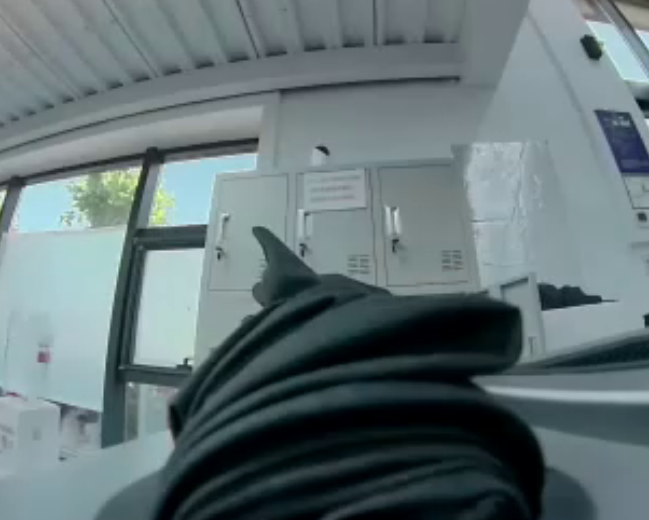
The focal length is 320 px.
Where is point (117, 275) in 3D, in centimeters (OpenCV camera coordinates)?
(-133.2, 10.9, 191.6)

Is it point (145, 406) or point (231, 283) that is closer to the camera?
point (231, 283)

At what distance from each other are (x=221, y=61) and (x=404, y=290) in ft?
5.91

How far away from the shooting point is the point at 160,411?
5.859 ft

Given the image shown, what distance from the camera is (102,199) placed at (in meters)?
2.14

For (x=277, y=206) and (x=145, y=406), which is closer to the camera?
(x=277, y=206)

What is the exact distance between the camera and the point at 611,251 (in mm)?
1316

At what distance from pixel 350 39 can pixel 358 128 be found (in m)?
0.58

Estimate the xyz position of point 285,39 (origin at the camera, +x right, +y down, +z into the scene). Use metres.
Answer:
(-0.239, -1.294, 1.679)

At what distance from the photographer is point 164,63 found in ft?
5.78

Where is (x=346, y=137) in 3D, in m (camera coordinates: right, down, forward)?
(0.115, -0.670, 1.693)

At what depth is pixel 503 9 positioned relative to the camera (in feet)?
4.07

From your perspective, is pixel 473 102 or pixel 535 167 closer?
pixel 535 167

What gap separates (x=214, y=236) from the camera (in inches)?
42.90

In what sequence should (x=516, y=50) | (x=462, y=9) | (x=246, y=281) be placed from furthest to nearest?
(x=516, y=50) → (x=462, y=9) → (x=246, y=281)

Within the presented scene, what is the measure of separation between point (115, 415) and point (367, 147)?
2.10m

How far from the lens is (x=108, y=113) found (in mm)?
1871

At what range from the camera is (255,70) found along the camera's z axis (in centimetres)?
176.6

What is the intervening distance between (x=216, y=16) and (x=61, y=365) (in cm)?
238.6

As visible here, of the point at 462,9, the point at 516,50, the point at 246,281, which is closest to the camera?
the point at 246,281

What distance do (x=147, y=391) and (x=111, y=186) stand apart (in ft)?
4.86

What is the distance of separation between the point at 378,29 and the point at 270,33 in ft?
2.06

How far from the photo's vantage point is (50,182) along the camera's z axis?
90.12 inches
